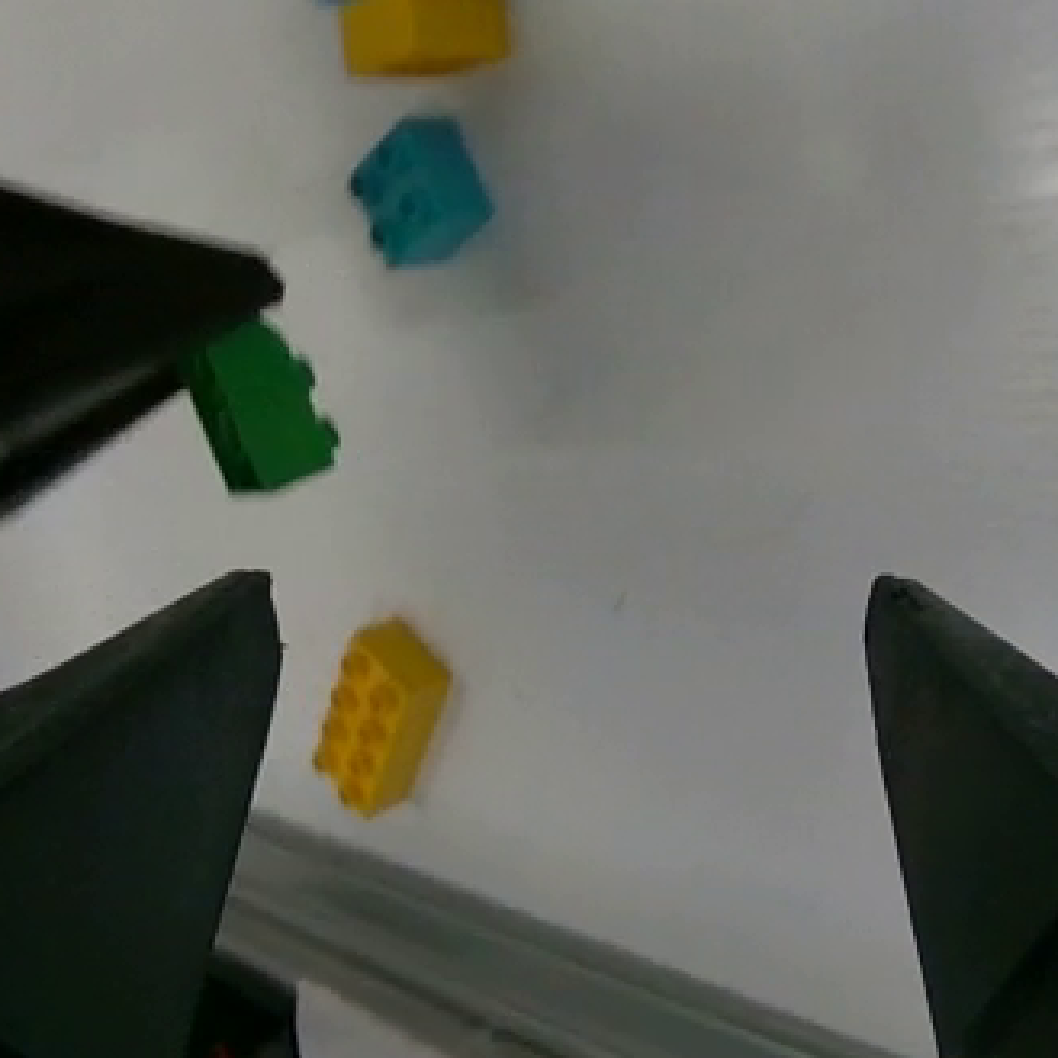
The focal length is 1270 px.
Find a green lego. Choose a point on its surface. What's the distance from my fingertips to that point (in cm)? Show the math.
Where the fingertips would meet: pixel (567, 603), depth ≈ 14.9 cm
Green lego: pixel (262, 406), depth ≈ 30.7 cm
Ahead = object depth - fingertip depth = 30.7 - 14.9 = 15.8 cm
Right of the fingertips ≈ -8.1 cm
Down from the fingertips ≈ -2.7 cm
Total distance = √(ahead² + right² + down²) = √(15.8² + (-8.1)² + (-2.7)²) = 18.0 cm
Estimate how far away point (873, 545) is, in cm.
28.6
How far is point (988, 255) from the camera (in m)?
0.253
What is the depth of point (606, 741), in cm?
36.2
